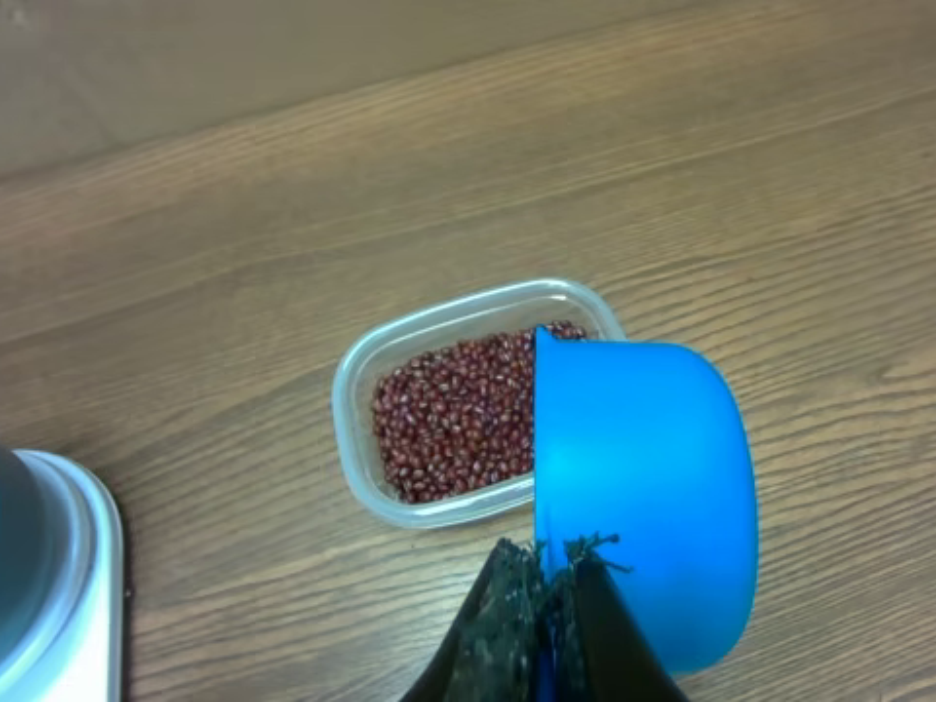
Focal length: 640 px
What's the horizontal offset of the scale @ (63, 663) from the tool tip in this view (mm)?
261 mm left
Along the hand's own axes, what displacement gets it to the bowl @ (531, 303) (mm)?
20 mm left, 59 mm down, 274 mm forward
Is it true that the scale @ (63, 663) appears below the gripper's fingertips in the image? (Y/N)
Y
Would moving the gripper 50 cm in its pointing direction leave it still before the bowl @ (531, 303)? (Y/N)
N
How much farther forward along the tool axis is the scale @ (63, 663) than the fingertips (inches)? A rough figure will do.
6 in
